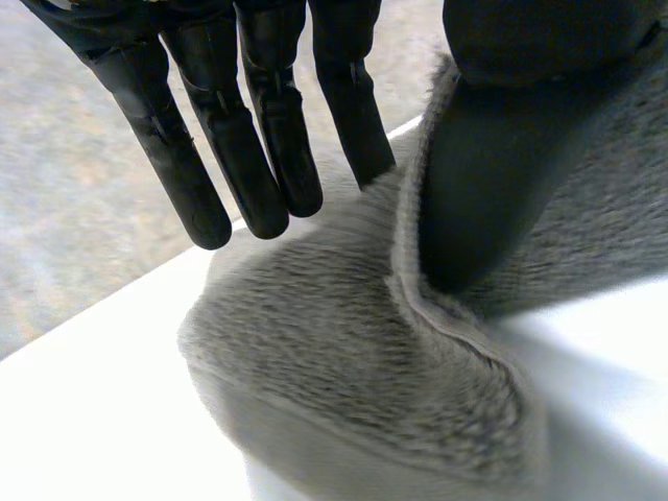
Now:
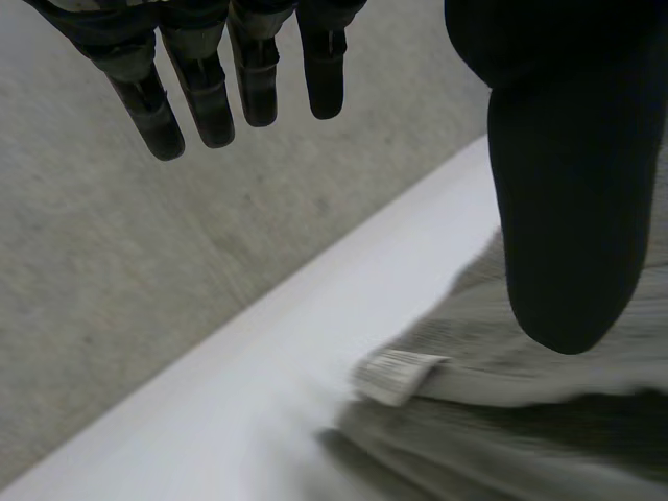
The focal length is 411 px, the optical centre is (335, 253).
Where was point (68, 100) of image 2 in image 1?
out of view
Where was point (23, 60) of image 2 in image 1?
out of view
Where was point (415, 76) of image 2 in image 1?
out of view
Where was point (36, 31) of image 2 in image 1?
out of view
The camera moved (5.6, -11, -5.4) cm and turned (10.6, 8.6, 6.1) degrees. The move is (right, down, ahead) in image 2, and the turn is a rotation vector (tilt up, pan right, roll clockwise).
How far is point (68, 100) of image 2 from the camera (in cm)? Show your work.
In image 1: out of view, so can't triangulate
Depth ≈ 55.9 cm
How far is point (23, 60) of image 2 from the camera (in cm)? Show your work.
In image 1: out of view, so can't triangulate
Depth ≈ 53.7 cm
